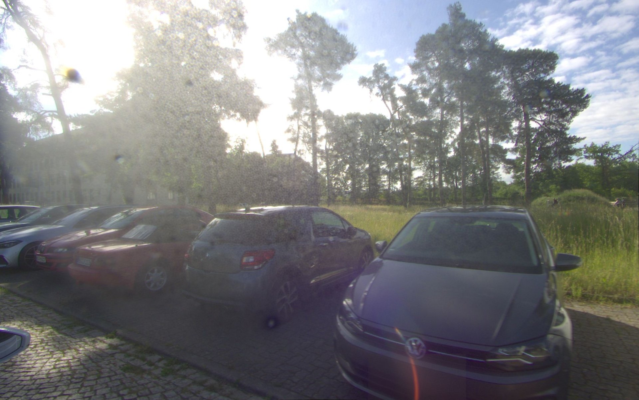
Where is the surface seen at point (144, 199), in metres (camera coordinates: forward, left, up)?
(64.18, 34.36, 1.30)

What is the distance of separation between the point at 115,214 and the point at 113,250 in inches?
149

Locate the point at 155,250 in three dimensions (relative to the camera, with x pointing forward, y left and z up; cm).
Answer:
(555, 278, -73)

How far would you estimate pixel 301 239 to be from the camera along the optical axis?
455cm

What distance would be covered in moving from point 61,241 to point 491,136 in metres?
55.3

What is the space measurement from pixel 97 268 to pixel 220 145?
12.8 metres

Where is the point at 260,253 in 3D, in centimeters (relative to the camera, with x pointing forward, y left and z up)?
(402, 73, -56)

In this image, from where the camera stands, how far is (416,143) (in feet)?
178

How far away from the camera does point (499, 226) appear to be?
3.63 meters

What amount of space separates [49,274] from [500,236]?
8827 millimetres

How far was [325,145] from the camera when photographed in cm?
5521

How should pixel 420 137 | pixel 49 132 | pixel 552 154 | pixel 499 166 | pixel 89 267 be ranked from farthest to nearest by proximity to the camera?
pixel 420 137 → pixel 499 166 → pixel 552 154 → pixel 49 132 → pixel 89 267

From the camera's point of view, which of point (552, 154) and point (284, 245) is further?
point (552, 154)

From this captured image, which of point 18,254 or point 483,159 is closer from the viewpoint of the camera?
point 18,254

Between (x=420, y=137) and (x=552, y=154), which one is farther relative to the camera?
(x=420, y=137)

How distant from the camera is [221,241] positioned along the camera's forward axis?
13.5 feet

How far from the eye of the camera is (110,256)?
16.7 ft

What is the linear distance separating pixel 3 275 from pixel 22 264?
1.82 ft

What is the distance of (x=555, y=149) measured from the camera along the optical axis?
3747 cm

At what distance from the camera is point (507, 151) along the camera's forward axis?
1829 inches

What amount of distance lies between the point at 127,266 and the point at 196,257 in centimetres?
174

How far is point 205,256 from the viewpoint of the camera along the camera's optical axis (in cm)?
422

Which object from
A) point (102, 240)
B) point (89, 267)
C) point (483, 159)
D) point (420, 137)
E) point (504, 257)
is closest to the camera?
point (504, 257)
